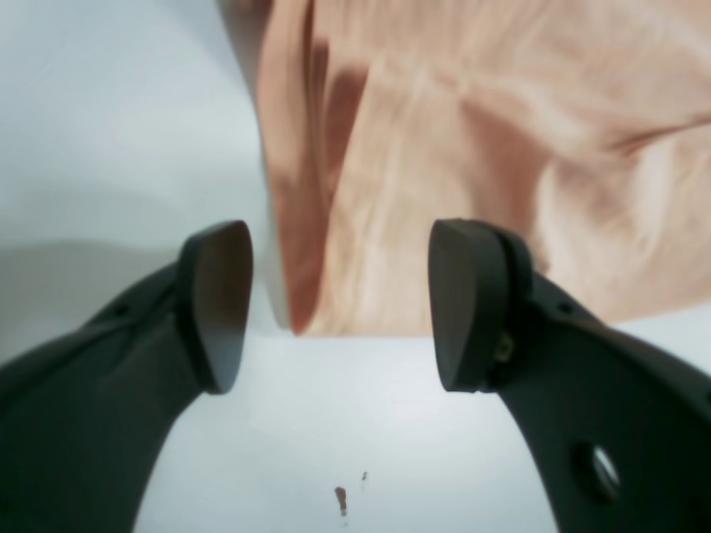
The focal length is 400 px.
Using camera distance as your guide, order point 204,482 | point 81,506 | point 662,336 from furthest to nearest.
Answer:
point 662,336 → point 204,482 → point 81,506

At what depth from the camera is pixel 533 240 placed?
0.176 m

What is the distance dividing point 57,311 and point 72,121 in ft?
0.206

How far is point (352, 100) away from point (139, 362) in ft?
0.416

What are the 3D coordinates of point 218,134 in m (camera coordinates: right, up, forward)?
(-0.050, 0.048, 0.146)

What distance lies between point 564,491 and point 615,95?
0.665ft

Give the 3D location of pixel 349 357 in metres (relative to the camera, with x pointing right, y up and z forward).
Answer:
(-0.002, -0.034, 0.152)

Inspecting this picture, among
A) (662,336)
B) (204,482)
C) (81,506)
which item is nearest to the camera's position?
(81,506)

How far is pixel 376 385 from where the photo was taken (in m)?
0.155

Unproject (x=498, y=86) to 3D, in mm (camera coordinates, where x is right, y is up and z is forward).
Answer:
(64, 81, 181)

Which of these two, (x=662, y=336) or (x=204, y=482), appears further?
(x=662, y=336)

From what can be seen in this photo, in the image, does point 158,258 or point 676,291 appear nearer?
point 158,258

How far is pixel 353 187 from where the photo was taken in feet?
0.513

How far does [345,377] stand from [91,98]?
13.2 cm

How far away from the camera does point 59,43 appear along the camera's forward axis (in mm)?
135

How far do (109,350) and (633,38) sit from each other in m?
0.265

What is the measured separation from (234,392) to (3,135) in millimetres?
112

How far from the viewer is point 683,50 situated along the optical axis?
216 millimetres

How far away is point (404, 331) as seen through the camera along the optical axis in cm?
15.7

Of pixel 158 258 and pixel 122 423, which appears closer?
pixel 122 423

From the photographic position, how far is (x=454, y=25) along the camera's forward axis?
0.180m

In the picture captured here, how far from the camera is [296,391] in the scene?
0.479 ft

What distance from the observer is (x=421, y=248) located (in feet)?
0.532
